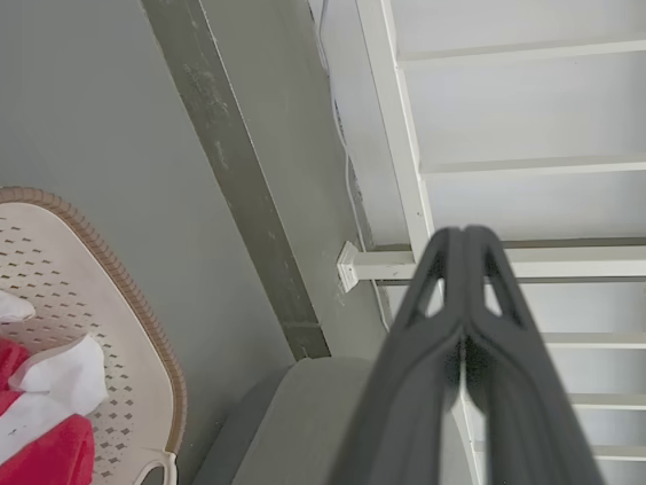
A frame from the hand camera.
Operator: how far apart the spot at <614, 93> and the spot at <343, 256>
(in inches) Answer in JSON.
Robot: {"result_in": 23.0}
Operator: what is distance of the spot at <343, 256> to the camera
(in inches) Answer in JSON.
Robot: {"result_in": 42.8}
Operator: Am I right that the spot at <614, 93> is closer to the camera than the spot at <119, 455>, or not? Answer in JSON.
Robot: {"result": false}
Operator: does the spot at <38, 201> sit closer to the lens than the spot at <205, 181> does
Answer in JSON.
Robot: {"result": true}
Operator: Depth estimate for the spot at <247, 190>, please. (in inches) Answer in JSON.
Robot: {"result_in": 33.3}
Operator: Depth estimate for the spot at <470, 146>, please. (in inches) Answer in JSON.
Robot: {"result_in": 42.4}
